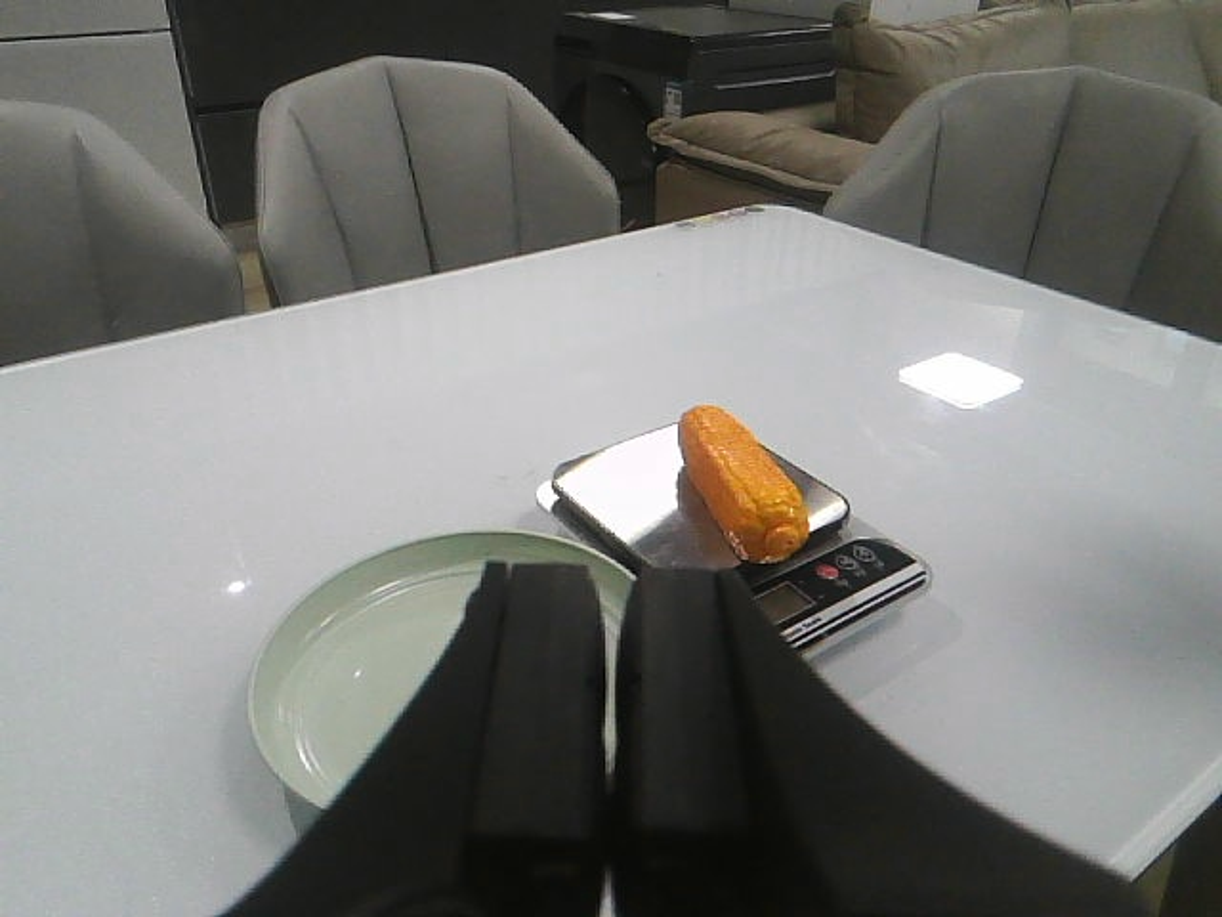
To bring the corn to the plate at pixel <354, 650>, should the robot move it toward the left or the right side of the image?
left
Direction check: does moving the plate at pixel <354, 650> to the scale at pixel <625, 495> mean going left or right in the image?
right
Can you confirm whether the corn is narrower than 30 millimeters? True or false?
False
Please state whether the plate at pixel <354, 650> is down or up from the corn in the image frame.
down
